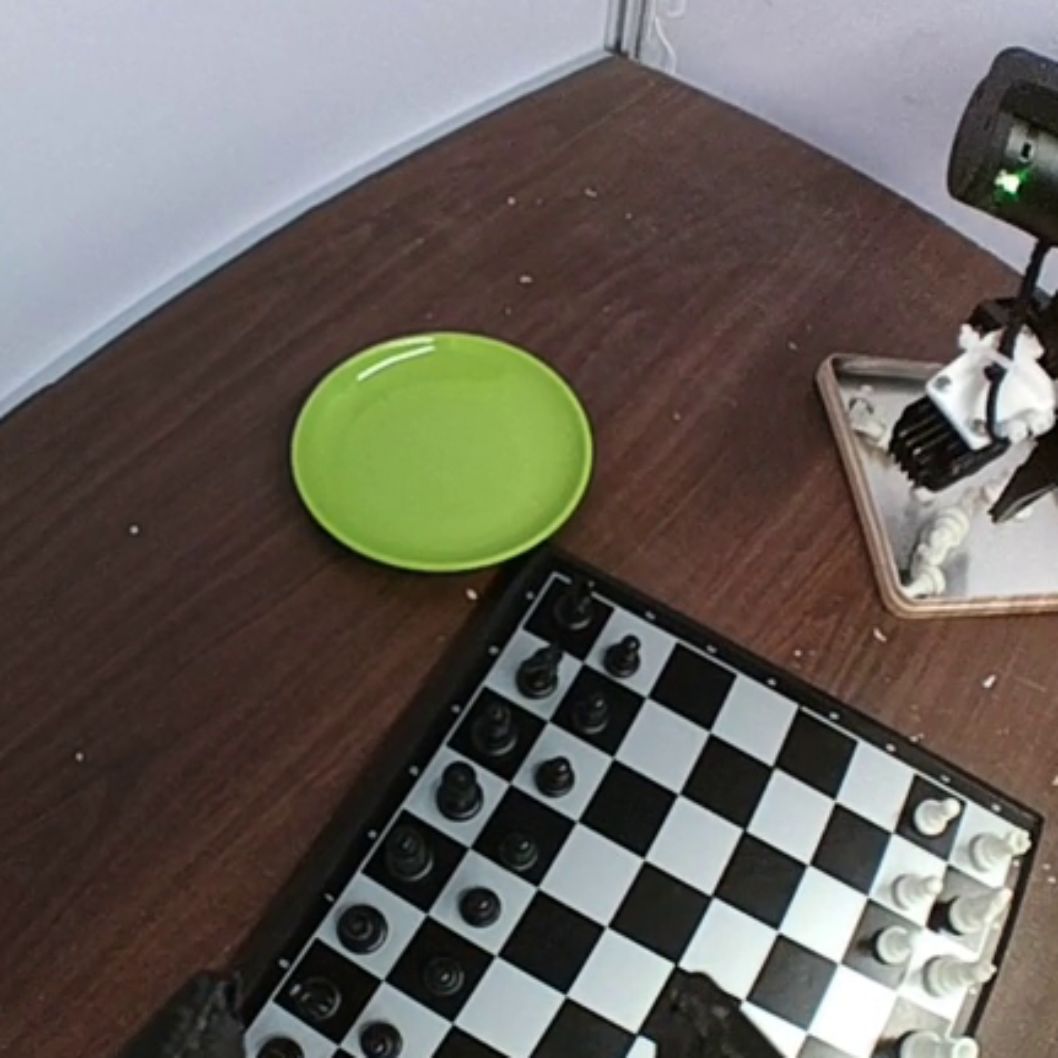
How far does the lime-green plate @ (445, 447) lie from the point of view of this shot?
0.422 meters
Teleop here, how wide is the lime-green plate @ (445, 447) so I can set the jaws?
0.150 meters
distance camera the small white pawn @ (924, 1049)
0.260 meters
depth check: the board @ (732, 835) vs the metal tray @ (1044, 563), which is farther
the metal tray
